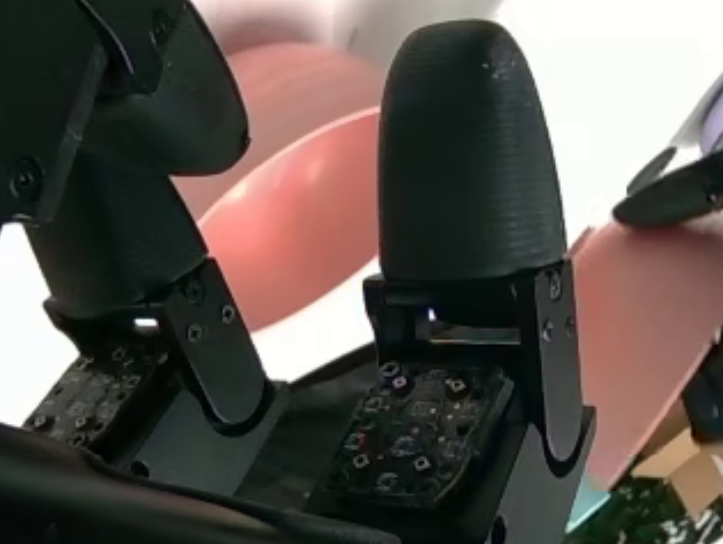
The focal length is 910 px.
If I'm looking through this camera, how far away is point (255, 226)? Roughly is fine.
369 millimeters
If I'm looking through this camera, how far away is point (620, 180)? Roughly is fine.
740 millimeters
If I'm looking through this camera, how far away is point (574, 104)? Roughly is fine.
557 millimeters
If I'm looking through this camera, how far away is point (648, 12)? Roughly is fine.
511 millimeters
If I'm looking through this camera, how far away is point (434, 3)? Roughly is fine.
371 millimeters
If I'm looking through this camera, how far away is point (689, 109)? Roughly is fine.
700 millimeters
